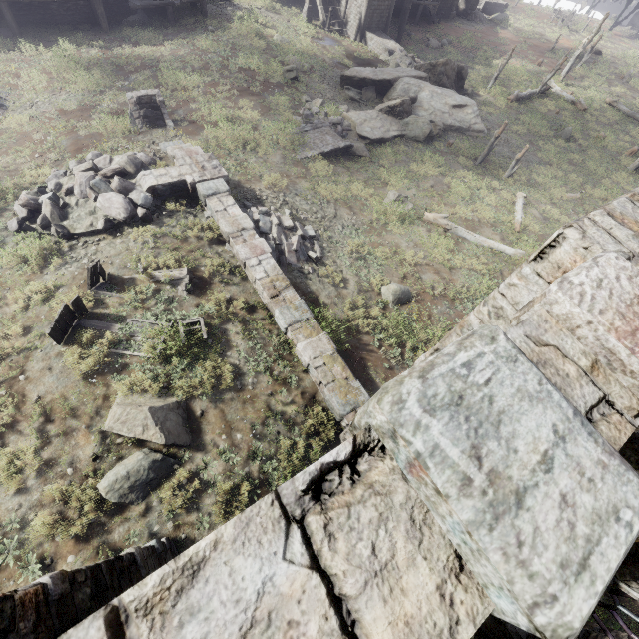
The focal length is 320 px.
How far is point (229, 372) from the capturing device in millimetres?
7539

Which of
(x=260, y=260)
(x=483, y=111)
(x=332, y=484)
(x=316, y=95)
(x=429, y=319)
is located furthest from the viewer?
(x=483, y=111)

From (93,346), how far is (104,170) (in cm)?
620

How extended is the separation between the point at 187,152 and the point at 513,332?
12166 mm

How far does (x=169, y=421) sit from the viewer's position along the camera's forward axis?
6.34 metres

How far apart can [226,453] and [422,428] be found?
21.0 ft

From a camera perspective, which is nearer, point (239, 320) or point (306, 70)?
point (239, 320)

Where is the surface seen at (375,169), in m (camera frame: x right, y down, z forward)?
(2.80, -7.45, 15.84)

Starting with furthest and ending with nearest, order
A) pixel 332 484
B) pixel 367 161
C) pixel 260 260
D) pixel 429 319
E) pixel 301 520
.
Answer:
1. pixel 367 161
2. pixel 429 319
3. pixel 260 260
4. pixel 332 484
5. pixel 301 520

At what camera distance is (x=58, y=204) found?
31.2 ft

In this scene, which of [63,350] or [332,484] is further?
[63,350]

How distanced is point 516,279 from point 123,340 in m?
7.89

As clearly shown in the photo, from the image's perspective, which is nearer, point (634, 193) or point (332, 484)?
point (332, 484)

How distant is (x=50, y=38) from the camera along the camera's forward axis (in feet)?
61.3

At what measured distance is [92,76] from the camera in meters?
15.5

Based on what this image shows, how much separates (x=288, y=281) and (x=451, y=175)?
12101 millimetres

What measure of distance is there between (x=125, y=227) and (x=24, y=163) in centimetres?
597

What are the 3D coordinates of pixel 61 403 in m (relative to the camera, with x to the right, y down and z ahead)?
(-5.18, 1.69, 6.41)

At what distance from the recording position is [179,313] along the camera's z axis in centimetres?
813

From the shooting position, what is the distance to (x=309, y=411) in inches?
299

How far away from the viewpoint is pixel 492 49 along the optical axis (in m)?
34.4

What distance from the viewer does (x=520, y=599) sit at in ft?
2.75

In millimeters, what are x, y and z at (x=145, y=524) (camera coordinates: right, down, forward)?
(-3078, 3625, 5645)
